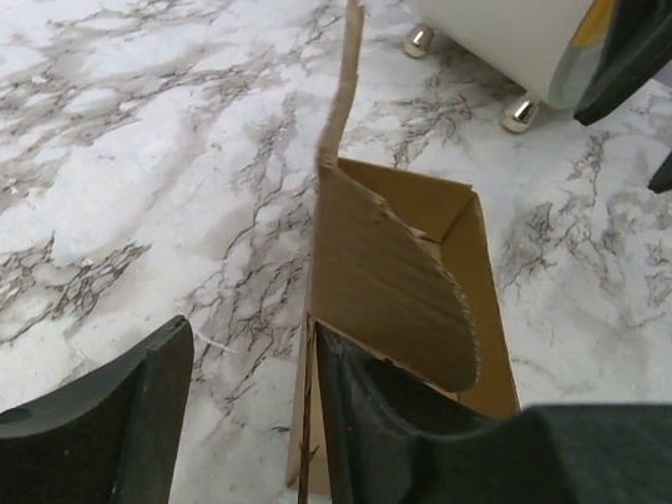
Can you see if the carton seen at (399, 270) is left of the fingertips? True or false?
false
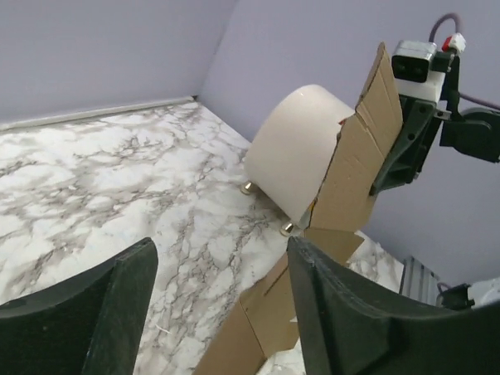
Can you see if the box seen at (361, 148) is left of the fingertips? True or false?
false
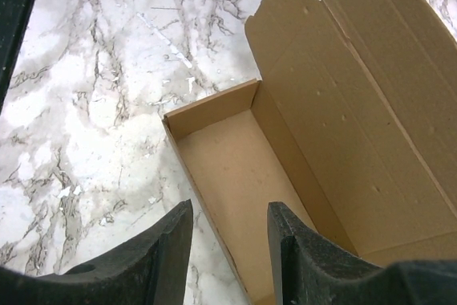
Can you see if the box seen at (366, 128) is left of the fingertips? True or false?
false
